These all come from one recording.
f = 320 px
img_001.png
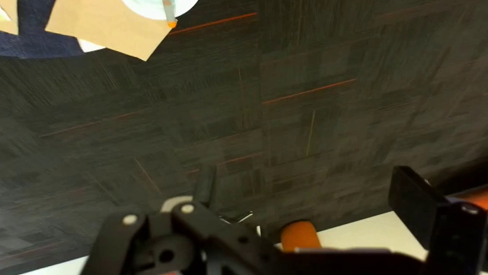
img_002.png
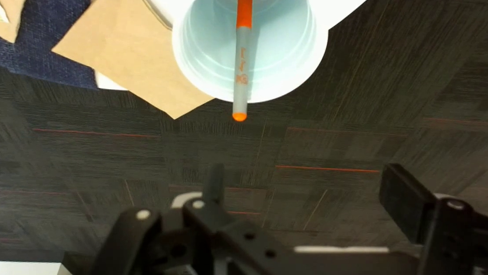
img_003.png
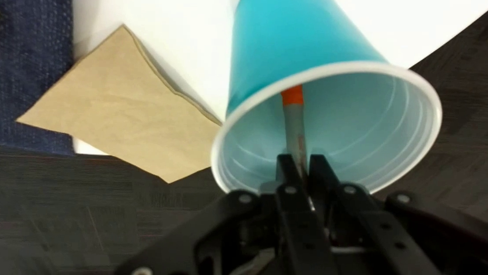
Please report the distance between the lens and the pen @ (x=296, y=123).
0.17 m
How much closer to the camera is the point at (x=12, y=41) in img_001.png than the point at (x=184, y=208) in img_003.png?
1.38 m
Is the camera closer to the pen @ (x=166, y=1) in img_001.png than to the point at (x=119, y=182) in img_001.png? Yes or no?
yes
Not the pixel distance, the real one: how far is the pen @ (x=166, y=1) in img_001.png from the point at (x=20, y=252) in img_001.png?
3.27 m
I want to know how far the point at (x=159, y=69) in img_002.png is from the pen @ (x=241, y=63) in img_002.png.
0.15 m
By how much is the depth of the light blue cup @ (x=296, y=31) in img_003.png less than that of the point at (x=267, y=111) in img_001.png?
1.90 m
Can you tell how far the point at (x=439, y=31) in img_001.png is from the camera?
1.82 m
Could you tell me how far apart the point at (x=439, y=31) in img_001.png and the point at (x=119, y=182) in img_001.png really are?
2.23 m
